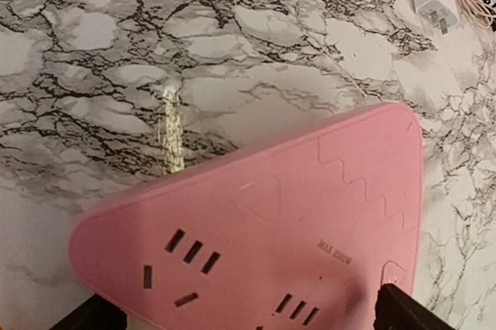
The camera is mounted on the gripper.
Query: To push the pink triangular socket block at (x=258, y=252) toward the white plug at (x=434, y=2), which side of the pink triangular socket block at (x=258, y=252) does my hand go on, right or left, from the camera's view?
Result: Left.
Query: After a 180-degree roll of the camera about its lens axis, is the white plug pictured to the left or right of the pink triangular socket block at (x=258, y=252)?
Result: Left.
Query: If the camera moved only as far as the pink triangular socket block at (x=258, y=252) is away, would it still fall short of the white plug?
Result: Yes.
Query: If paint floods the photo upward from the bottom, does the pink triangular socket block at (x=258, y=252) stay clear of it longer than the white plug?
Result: No.
